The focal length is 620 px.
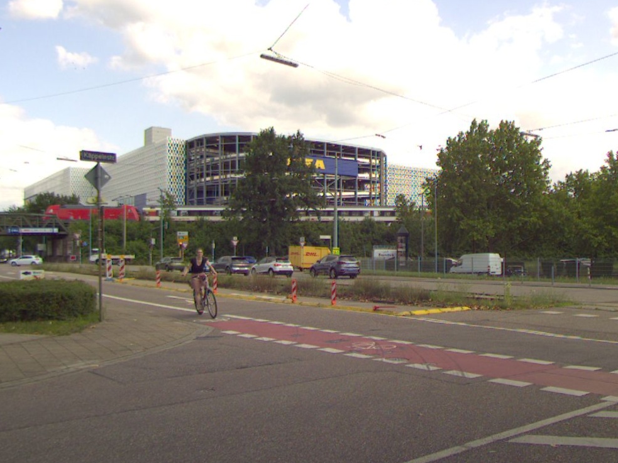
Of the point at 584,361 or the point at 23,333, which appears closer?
the point at 584,361

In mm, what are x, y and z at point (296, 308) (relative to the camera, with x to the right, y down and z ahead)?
(-312, 1955, 16474)

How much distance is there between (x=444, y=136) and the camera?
65.3 metres

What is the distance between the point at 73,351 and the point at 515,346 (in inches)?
275

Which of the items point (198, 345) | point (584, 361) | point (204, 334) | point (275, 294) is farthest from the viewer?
point (275, 294)

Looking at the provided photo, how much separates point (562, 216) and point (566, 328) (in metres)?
55.6

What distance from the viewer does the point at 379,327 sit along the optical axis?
1235 cm

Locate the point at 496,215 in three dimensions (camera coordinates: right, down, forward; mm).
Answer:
(19113, -1616, 61690)

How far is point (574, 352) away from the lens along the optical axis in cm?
893

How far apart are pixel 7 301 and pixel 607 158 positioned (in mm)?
63109

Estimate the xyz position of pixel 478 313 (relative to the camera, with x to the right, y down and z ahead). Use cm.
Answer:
(416, 191, 1483)

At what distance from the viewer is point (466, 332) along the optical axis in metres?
11.3

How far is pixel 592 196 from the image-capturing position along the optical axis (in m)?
65.2

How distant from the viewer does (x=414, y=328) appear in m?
12.0

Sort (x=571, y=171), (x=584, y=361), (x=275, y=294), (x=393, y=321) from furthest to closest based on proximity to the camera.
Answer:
1. (x=571, y=171)
2. (x=275, y=294)
3. (x=393, y=321)
4. (x=584, y=361)

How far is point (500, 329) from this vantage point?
11.7 m

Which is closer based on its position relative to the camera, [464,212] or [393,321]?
[393,321]

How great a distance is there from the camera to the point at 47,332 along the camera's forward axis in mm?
11407

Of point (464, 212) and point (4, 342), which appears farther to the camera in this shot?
point (464, 212)

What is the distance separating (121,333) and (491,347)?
6.83 meters

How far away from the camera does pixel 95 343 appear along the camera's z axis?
1063 centimetres

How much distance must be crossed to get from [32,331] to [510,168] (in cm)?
5811

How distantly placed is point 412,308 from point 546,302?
451 cm
